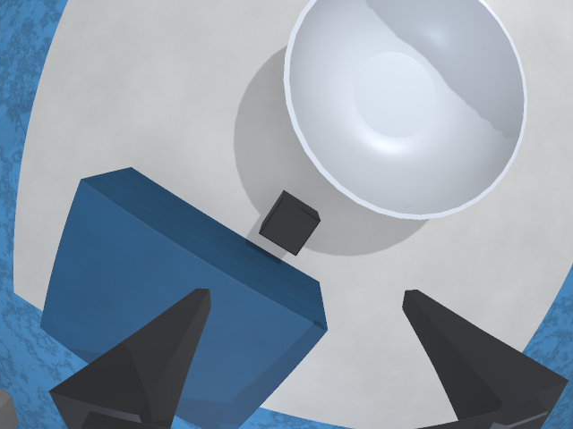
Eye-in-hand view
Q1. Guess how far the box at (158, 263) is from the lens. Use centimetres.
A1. ~17.2 cm

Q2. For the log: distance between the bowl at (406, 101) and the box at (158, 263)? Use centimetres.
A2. ~19.5 cm

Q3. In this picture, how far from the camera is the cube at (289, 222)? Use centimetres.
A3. ~20.7 cm

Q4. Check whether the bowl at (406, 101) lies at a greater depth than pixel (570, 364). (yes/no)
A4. No

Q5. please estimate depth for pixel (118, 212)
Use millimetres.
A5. ~165 mm

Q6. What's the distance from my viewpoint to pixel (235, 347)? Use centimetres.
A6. ~18.4 cm

